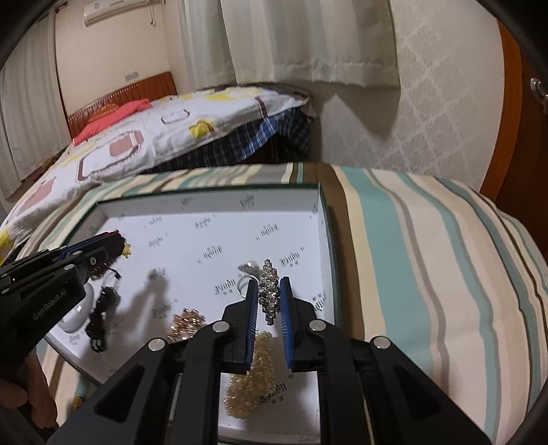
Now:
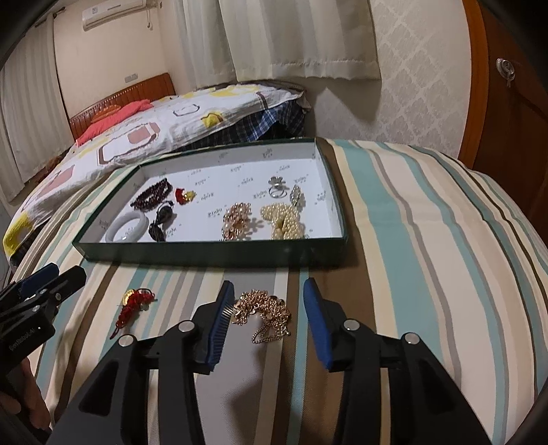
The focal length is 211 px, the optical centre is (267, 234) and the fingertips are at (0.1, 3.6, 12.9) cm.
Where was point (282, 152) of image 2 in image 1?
[267, 201]
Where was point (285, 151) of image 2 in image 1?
[271, 200]
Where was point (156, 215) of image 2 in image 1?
[100, 293]
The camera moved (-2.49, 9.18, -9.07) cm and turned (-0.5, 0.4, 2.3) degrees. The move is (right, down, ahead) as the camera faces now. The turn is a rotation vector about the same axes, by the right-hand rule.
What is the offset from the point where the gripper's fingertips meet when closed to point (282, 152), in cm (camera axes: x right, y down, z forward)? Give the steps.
Same point in image 1: (267, 201)
Lens distortion: too large to triangulate
Depth by eye ≈ 31.1 cm
Right of the camera ≈ 2.4 cm
Down from the camera ≈ -12.9 cm
Offset = (right, down, depth) - fingertips = (2.4, -12.9, 31.1) - (0.1, 3.6, 12.9) = (2.3, -16.5, 18.2) cm
Is that point where the fingertips would close? no
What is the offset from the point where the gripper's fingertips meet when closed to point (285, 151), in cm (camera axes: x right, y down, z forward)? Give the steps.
Same point in image 1: (271, 200)
Lens distortion: too large to triangulate
Depth by eye ≈ 31.0 cm
Right of the camera ≈ 2.8 cm
Down from the camera ≈ -13.0 cm
Offset = (right, down, depth) - fingertips = (2.8, -13.0, 31.0) - (0.1, 3.6, 12.9) = (2.7, -16.6, 18.1) cm
Is that point where the fingertips would close? no
